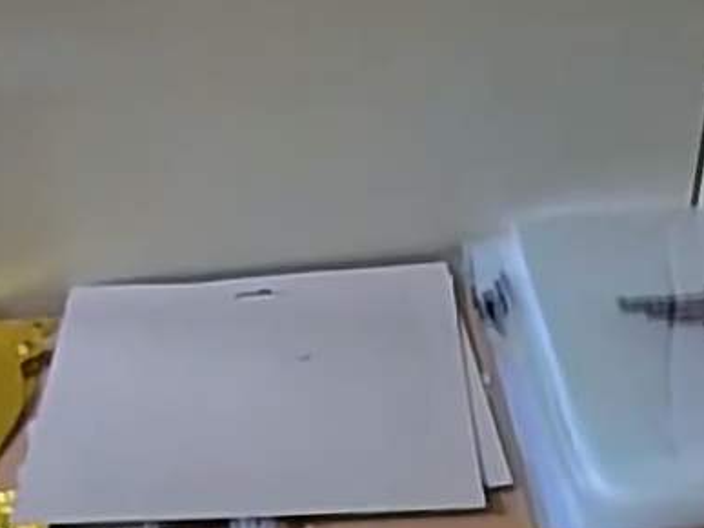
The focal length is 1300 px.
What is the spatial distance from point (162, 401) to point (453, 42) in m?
0.274

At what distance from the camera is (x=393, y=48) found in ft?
2.440

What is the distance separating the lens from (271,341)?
2.107ft

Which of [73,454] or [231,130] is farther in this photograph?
[231,130]

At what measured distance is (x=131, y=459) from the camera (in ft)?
1.891

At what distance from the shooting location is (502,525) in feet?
1.780

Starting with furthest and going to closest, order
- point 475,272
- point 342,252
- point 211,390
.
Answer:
point 342,252 > point 475,272 > point 211,390

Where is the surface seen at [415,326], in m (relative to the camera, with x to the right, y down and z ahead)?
(0.032, 0.032, 0.653)

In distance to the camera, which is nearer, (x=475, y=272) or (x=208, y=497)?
(x=208, y=497)

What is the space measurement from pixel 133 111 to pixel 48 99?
1.77 inches

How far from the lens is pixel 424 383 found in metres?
0.614

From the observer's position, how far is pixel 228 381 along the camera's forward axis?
617mm

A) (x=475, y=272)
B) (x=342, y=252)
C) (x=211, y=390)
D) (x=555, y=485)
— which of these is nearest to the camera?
(x=555, y=485)

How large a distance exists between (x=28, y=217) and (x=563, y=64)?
0.305 m

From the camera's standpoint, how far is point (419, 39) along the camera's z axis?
2.442 ft

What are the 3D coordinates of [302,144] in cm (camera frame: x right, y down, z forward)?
(-2.7, -6.8, 74.1)

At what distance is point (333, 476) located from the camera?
1.859 ft

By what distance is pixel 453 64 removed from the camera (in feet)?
2.443

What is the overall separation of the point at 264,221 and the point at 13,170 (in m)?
0.136

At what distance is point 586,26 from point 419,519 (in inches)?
12.76

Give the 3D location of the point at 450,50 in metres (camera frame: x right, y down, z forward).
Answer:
(0.057, -0.123, 0.743)

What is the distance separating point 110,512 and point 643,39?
393mm

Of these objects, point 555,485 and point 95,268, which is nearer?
point 555,485
